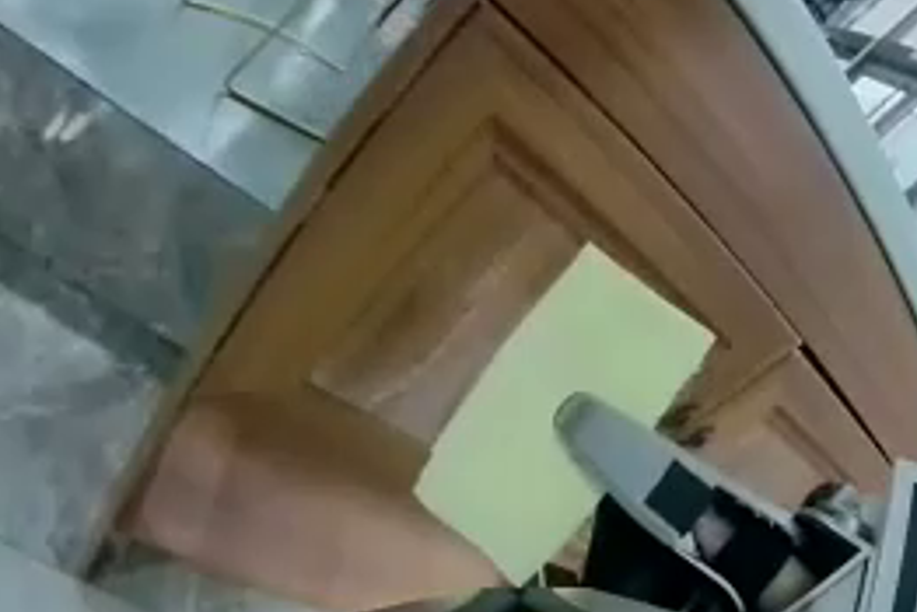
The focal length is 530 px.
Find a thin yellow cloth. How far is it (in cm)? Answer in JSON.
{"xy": [600, 333], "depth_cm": 22.2}
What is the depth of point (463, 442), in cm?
23.6
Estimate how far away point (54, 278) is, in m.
0.635
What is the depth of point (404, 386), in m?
0.320
